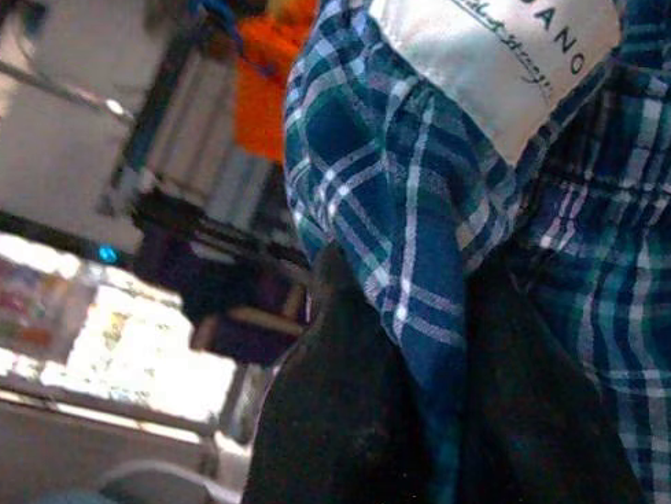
> How far is it from the spot at pixel column 583, row 386 over to the cloth located at column 430, row 252 (meters)? Answer in a sentence.
They're about 0.023 metres apart.
> Give me the range from the camera to the spot at pixel column 399, row 271. Answer in meters. Tell me briefly.
Roughly 0.063 metres.
> Estimate depth: the cloth located at column 430, row 252. Answer in meters. Answer in a sentence.
The depth is 0.063 metres.
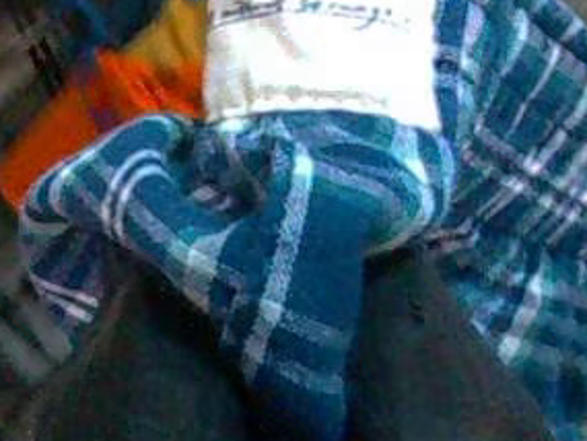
> How far is it from the spot at pixel column 390, row 83 over to the spot at pixel column 540, row 260 (meters)? Answer in a sentence.
They're about 0.061 metres apart.
> Give me the range from the camera to the spot at pixel column 585, row 124. Answer in meters. Tell me briefly.
Roughly 0.123 metres.
> Estimate depth: the spot at pixel column 540, row 260. Answer in meters. Answer in a sentence.
The depth is 0.129 metres.
